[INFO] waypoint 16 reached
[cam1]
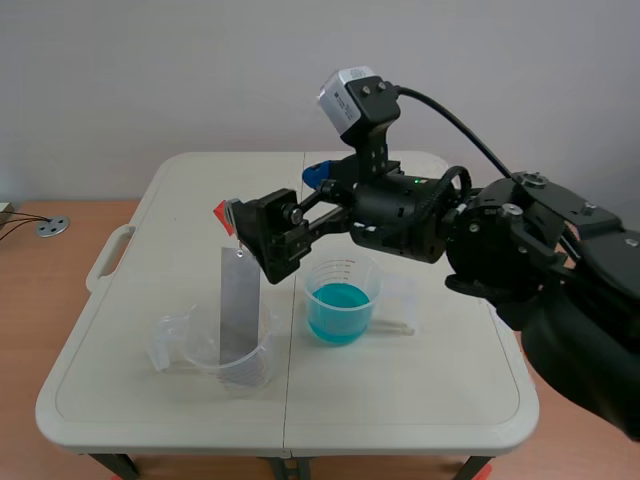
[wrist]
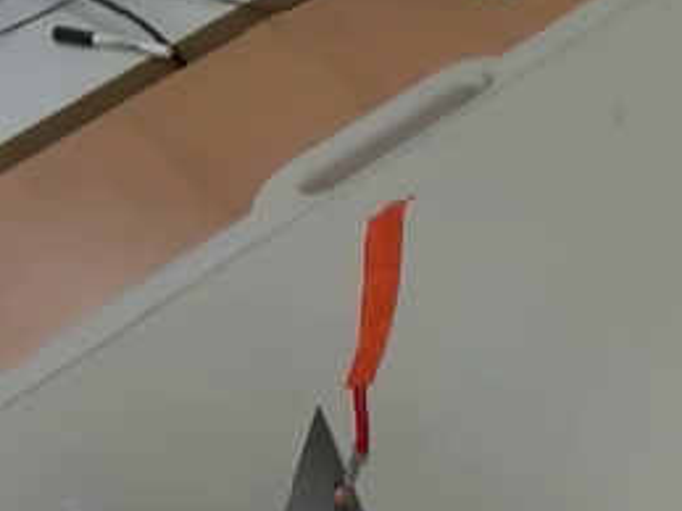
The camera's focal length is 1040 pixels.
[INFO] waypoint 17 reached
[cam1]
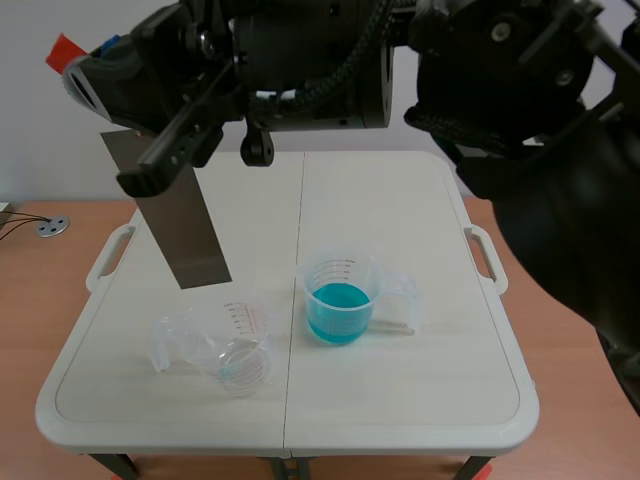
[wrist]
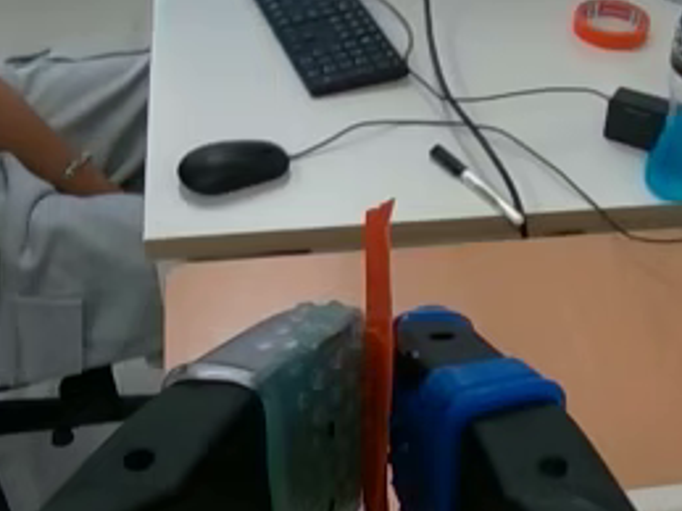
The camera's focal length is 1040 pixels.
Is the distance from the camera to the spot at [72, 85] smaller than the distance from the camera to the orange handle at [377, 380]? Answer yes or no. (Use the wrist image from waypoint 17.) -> No.
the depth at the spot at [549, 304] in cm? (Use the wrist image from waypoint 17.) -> The spot at [549, 304] sits about 88.7cm away.
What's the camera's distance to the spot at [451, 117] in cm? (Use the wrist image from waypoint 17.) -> That's 108.2cm.
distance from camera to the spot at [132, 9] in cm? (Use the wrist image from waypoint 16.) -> 98.6cm from the camera.
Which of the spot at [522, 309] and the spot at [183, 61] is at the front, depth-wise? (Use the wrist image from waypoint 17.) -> Going with the spot at [522, 309].
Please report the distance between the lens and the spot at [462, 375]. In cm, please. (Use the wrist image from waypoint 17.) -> The depth is 10.5cm.
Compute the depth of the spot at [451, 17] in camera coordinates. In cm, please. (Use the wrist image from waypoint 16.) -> Its depth is about 86.4cm.
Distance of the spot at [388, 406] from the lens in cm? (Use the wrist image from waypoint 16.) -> Close to 35.8cm.
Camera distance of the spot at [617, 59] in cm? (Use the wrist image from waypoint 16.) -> 44.5cm or so.
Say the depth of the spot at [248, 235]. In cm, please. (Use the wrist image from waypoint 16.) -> The depth is 43.0cm.
